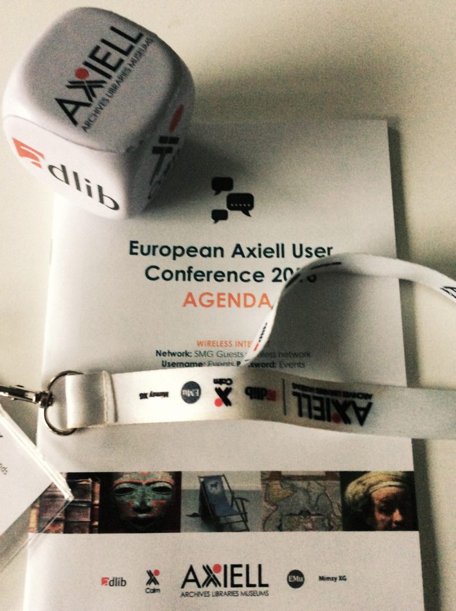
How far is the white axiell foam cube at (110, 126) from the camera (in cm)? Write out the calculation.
Edges: (148, 30), (53, 189)
Actual span ≈ 7.2 cm
Apparent span = √((148 − 53)² + (189 − 30)²) = 185 px
Focal length ≈ 560 px
Distance = focal length × actual span ÷ apparent span = 560 × 7.2 ÷ 185 = 21.8 cm
